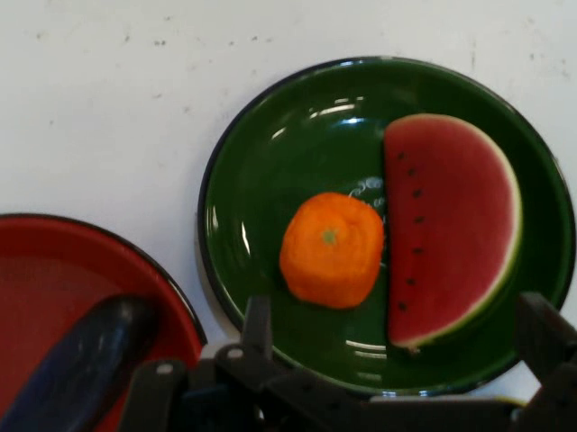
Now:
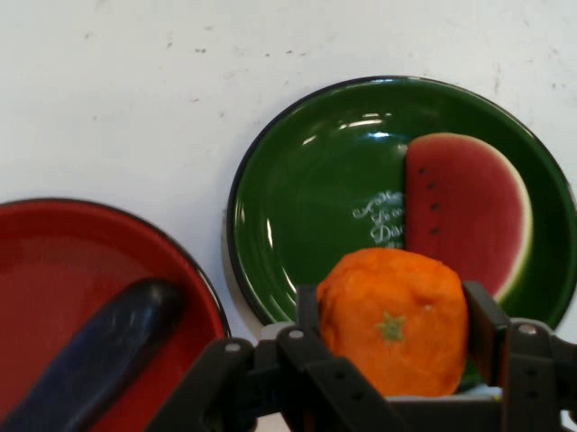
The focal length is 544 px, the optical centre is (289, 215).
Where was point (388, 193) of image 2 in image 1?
[367, 182]
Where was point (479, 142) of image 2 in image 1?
[458, 121]
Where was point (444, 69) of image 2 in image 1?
[417, 46]
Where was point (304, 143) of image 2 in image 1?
[274, 136]
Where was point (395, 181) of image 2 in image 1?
[374, 169]
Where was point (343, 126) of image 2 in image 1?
[314, 114]
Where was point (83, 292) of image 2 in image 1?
[49, 313]
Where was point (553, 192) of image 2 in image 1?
[539, 169]
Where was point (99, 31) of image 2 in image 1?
[48, 30]
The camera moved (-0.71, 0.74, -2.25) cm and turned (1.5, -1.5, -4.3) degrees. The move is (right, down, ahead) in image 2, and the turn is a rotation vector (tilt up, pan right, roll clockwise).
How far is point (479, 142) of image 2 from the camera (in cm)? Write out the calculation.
Same point in image 1: (458, 121)
Lens distortion: small
Corrected for the turn = (458, 121) rotated by (-1.5, 1.5, 4.3) degrees = (479, 148)
Shift in y = 148 - 142 = 6 px, too small to triangulate
Depth by eye ≈ 36.2 cm
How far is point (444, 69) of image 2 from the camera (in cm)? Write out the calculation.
Same point in image 1: (417, 46)
Lens distortion: small
Corrected for the turn = (417, 46) rotated by (-1.5, 1.5, 4.3) degrees = (443, 71)
Shift in y = 71 - 69 = 2 px, too small to triangulate
Depth by eye ≈ 43.8 cm
